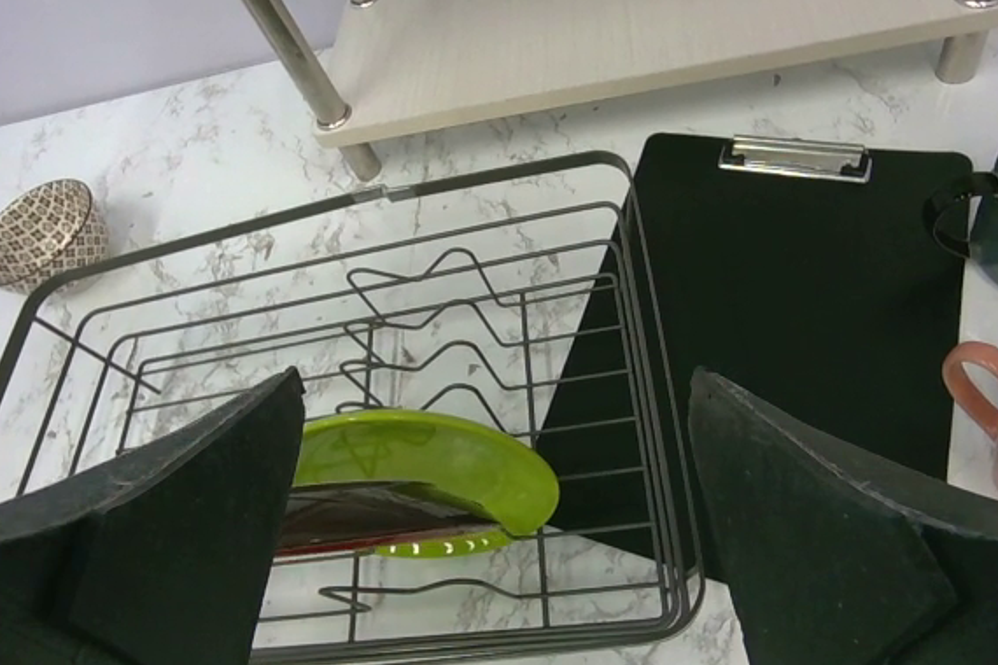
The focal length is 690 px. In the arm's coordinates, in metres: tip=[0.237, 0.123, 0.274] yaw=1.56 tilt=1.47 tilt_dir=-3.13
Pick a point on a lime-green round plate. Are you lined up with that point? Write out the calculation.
Lime-green round plate: pixel (477, 464)
Spot straight below the gripper: (642, 606)
Offset right in the image ≈ -0.058 m
Offset up in the image ≈ 0.048 m
Image right, in the arm's axes = (cos(yaw), sin(yaw)) = (cos(1.56), sin(1.56)) = (0.011, 1.000)
Image up, in the arm's axes = (-sin(yaw), cos(yaw)) = (-1.000, 0.011)
Move = offset right × image right + offset up × image up = -0.058 × (0.011, 1.000) + 0.048 × (-1.000, 0.011) = (-0.049, -0.057) m
Target = tip + move = (0.237, 0.123) + (-0.049, -0.057) = (0.188, 0.066) m
Length of the move = √((-0.049)² + (-0.057)²) = 0.075 m
Lined up (within 0.02 m)? 0.075 ≥ 0.02, so no
